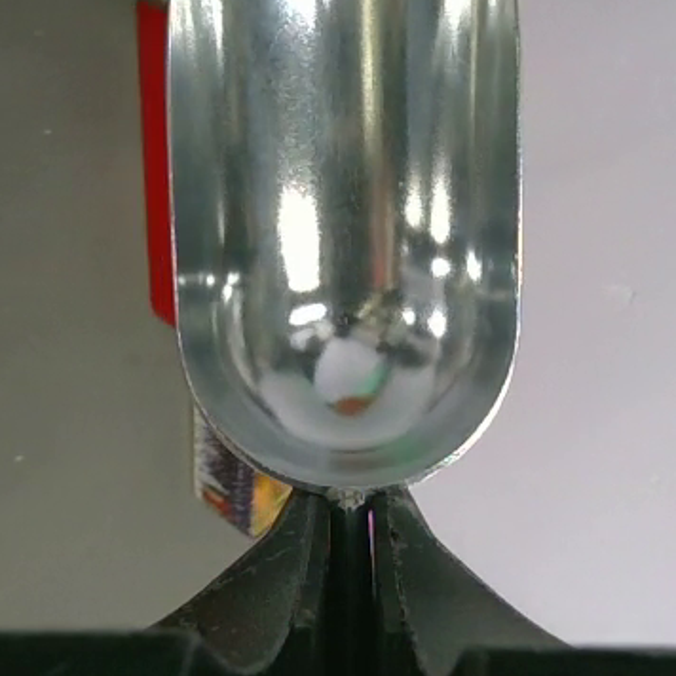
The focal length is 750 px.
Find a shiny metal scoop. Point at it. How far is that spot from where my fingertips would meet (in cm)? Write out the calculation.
Where the fingertips would meet: pixel (357, 485), depth ≈ 14.9 cm
Shiny metal scoop: pixel (344, 54), depth ≈ 11.7 cm
Forward = object depth - fingertip depth = 11.7 - 14.9 = -3.2 cm
Right of the fingertips ≈ -0.1 cm
Down from the fingertips ≈ -7.2 cm
Straight-line distance = √(forward² + right² + down²) = √((-3.2)² + (-0.1)² + (-7.2)²) = 7.9 cm
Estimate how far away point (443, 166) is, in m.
0.119
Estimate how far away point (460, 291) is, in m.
0.122
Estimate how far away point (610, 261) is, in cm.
54.6
